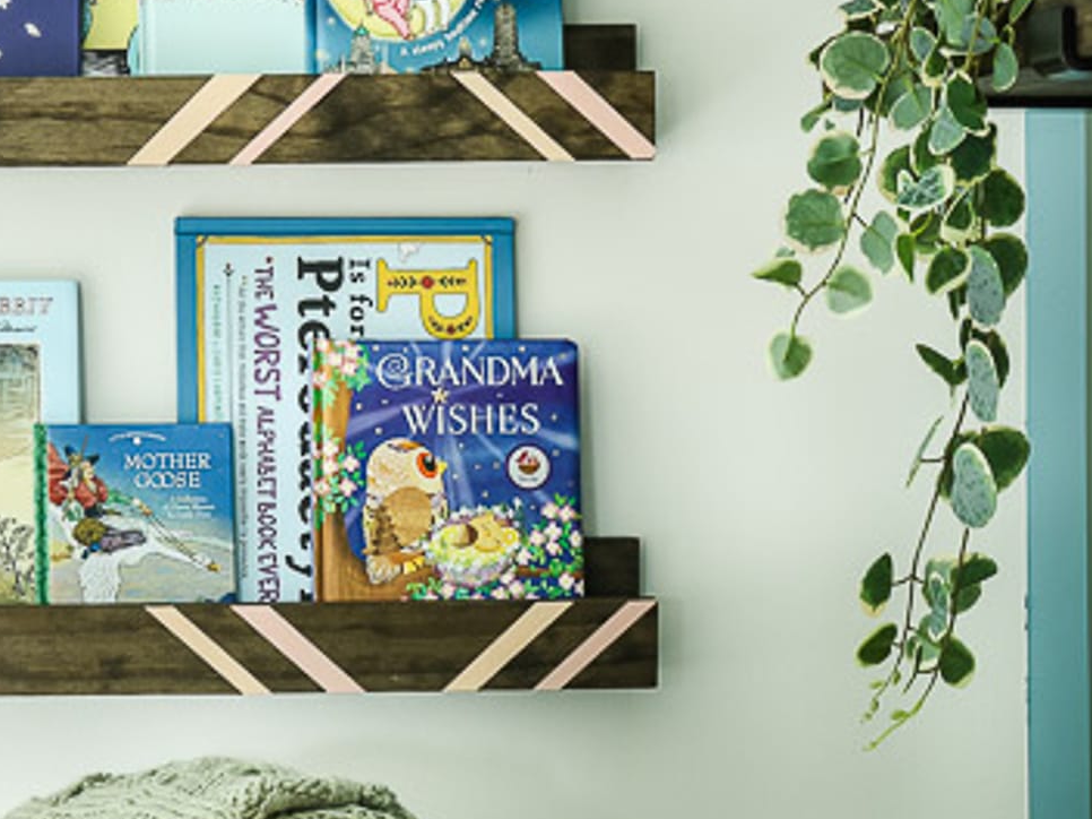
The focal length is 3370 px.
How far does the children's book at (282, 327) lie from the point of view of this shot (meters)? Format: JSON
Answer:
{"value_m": 2.27}
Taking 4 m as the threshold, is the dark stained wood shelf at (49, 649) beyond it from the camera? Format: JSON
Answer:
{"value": false}
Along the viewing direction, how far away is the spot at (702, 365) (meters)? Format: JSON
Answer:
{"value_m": 2.30}
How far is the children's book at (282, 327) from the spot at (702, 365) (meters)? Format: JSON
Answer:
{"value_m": 0.29}
